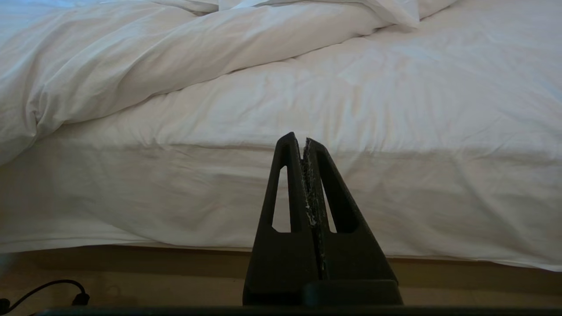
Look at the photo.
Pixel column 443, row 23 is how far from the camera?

647 millimeters

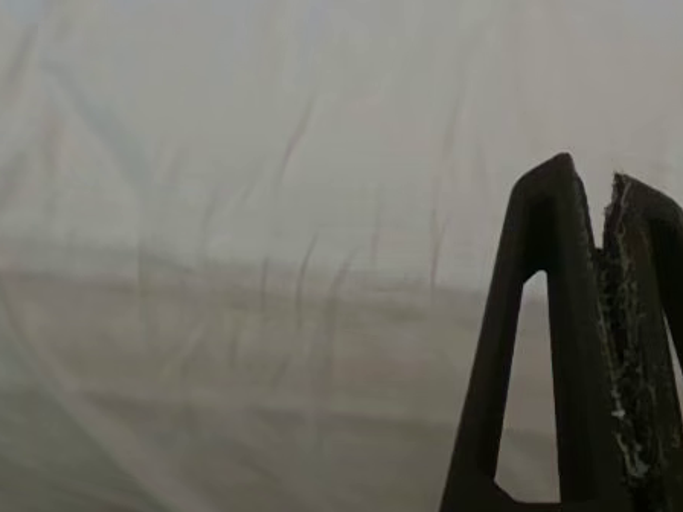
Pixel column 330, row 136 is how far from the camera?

377 millimeters

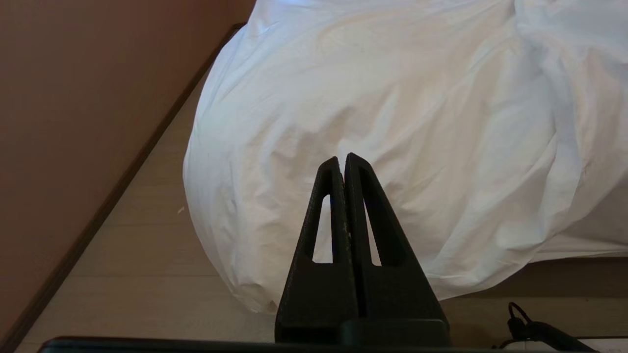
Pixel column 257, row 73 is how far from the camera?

483 millimeters

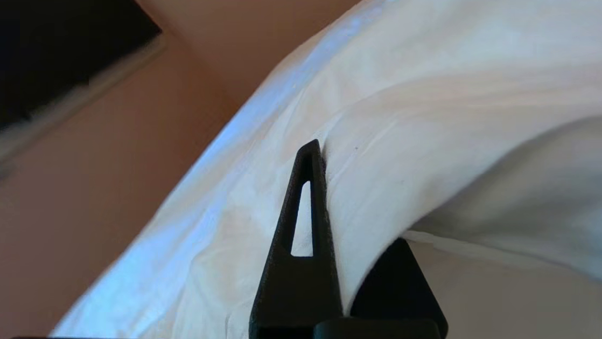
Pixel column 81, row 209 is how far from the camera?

1588 millimeters

